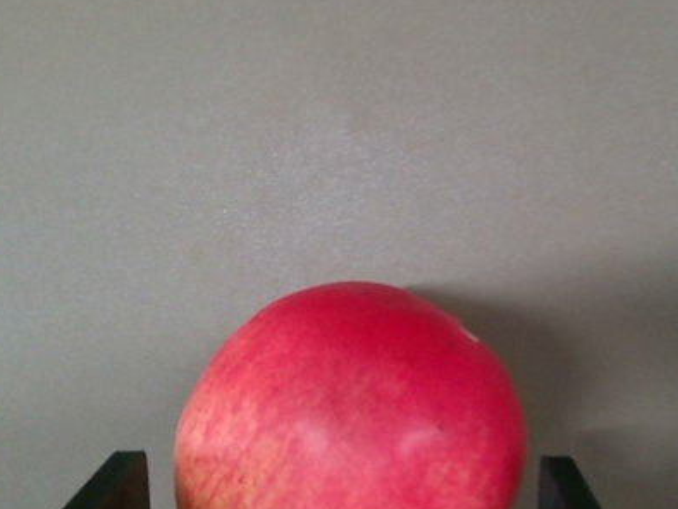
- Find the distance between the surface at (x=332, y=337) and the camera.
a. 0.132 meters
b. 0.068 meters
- a.
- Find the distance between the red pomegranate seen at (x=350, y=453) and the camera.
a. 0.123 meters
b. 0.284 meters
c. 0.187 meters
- a.
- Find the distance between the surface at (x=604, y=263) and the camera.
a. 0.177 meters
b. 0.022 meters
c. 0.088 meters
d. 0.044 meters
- a.
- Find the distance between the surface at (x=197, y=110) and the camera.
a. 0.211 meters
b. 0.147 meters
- a.
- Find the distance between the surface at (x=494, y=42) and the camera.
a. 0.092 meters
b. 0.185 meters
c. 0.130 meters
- b.
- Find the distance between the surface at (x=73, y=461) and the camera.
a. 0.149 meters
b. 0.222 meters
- b.
